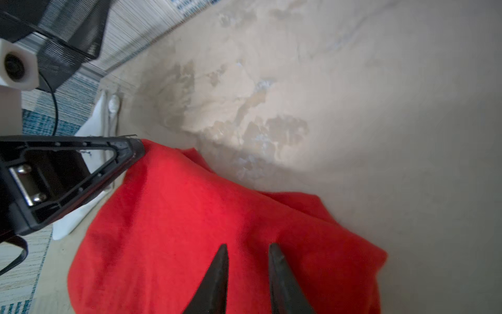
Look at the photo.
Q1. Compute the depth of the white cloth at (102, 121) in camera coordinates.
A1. 34.5 centimeters

